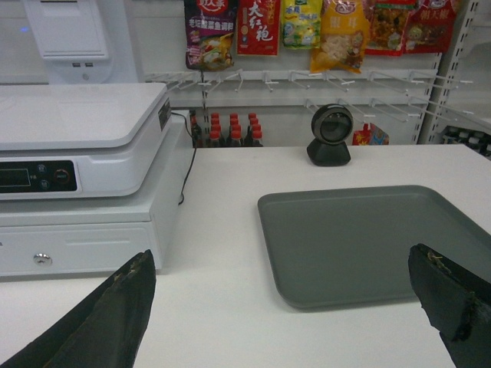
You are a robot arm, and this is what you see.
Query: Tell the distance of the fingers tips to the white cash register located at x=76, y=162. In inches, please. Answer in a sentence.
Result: It's 12.5 inches.
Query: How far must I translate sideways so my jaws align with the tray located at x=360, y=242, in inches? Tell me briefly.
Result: From here, 6.3 inches to the right.
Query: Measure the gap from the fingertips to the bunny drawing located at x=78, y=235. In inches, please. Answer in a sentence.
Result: I can't spot any bunny drawing.
